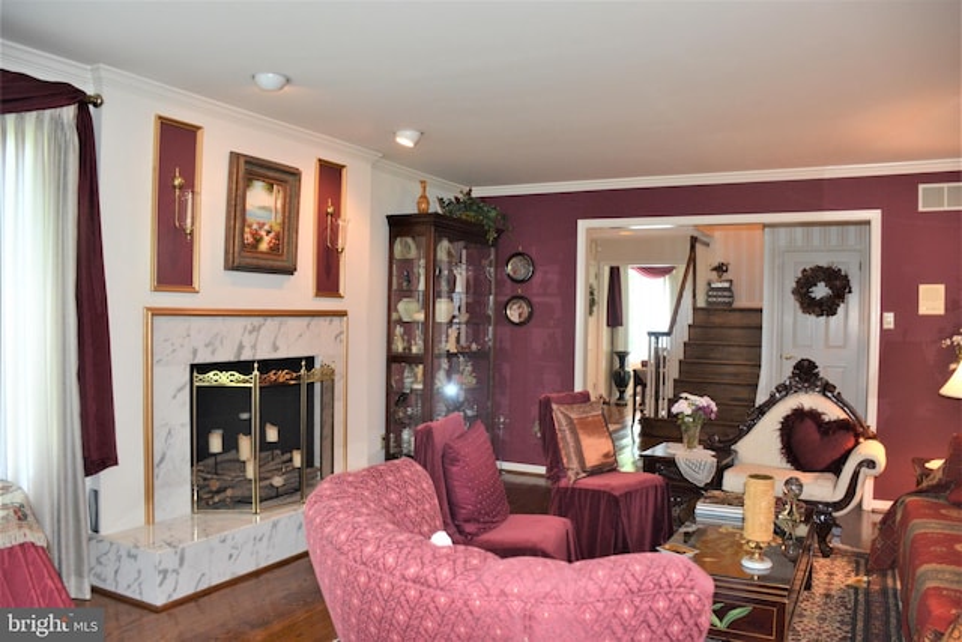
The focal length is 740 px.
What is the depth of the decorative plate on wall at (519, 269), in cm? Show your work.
Edges: (519, 251), (519, 283)
Physical size ≈ 30.2 cm
Size in pixels = 283 − 251 = 32 px
Distance from the camera = focal length × physical size / size in pixels = 740 × 30.2 / 32 = 698.4 cm
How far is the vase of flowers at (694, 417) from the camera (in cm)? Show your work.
Edges: (693, 394), (693, 449)
Physical size ≈ 35.2 cm
Size in pixels = 449 − 394 = 55 px
Distance from the camera = focal length × physical size / size in pixels = 740 × 35.2 / 55 = 473.6 cm
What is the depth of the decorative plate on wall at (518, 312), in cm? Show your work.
Edges: (518, 294), (518, 326)
Physical size ≈ 29.2 cm
Size in pixels = 326 − 294 = 32 px
Distance from the camera = focal length × physical size / size in pixels = 740 × 29.2 / 32 = 675.2 cm
